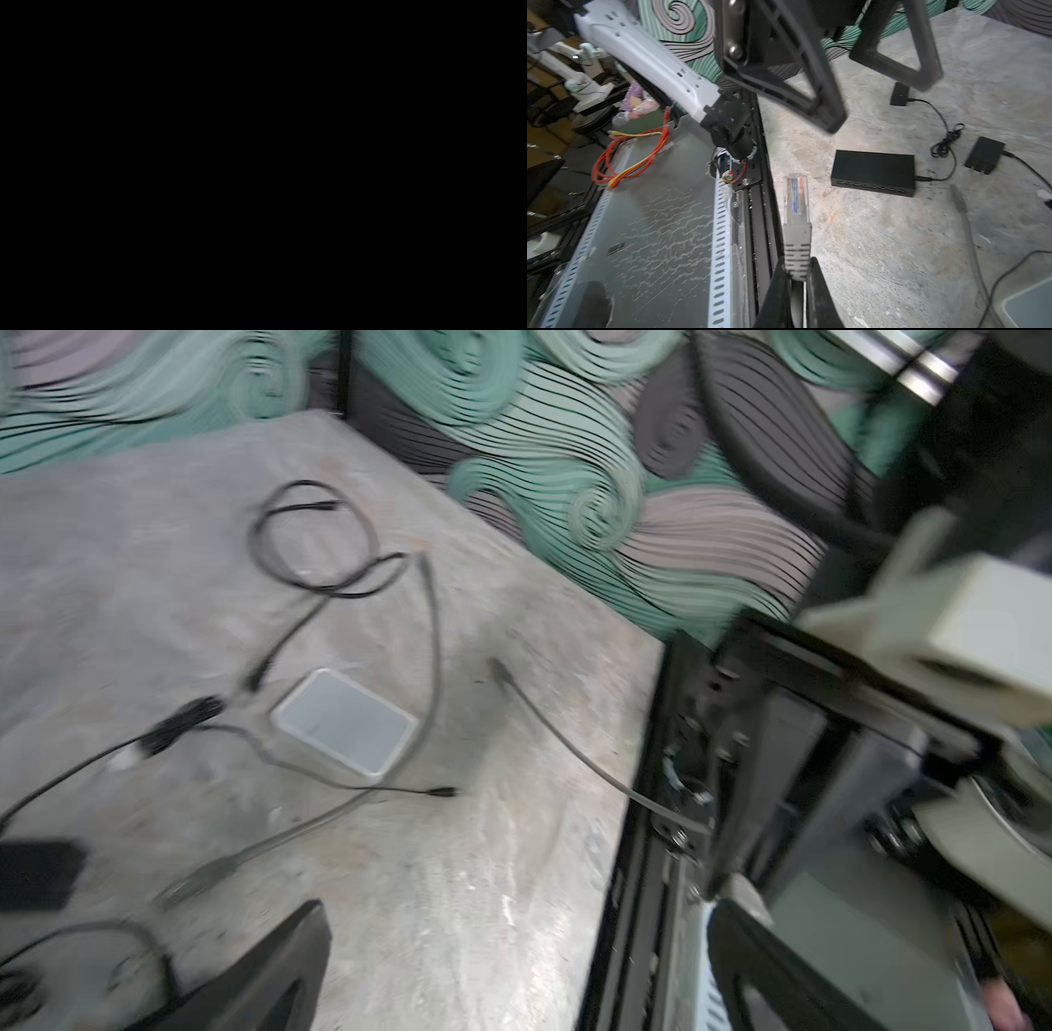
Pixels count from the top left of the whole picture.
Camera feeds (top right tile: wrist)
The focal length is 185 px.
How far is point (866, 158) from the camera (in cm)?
35.1
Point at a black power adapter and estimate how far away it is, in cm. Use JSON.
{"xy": [984, 154], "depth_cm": 29.8}
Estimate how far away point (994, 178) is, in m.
0.30
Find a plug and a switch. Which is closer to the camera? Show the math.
Plug: pixel (796, 196), depth ≈ 8.5 cm
Switch: pixel (872, 167), depth ≈ 33.7 cm
Depths: 8.5 < 33.7
Answer: plug
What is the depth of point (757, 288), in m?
0.30
